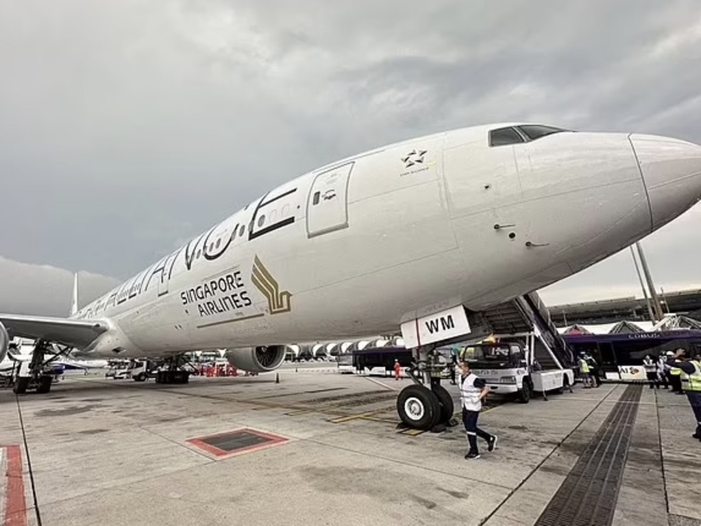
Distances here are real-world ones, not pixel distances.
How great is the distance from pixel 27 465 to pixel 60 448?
96 cm

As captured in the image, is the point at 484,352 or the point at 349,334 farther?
the point at 484,352

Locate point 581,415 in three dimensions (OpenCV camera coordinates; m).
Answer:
(5.07, 3.35, 8.84)

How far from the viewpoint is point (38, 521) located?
10.9 feet

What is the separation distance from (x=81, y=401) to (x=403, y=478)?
12.5m

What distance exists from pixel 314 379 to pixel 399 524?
18502mm

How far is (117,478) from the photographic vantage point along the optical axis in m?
4.42

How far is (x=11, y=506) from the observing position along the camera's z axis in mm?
3654

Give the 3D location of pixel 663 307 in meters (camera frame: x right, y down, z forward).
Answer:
(52.79, 7.57, 67.94)

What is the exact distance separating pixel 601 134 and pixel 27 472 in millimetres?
8027

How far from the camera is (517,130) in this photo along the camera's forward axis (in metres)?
5.45

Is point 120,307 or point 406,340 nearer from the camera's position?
point 406,340

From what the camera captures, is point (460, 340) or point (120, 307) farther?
point (120, 307)

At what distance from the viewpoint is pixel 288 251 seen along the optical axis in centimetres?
671

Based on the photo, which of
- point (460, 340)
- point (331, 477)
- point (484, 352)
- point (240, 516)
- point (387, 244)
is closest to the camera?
point (240, 516)

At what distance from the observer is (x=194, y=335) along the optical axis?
10438 mm

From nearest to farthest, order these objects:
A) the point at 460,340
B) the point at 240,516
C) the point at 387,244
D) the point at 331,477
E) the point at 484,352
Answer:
1. the point at 240,516
2. the point at 331,477
3. the point at 387,244
4. the point at 460,340
5. the point at 484,352

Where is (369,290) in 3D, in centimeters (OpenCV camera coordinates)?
(29, 42, 604)

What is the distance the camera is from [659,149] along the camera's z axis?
4.56m

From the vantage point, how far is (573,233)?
471 cm

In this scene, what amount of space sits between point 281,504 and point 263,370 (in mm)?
11295

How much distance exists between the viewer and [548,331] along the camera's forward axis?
616 inches

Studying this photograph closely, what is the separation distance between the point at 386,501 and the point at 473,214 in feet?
11.1
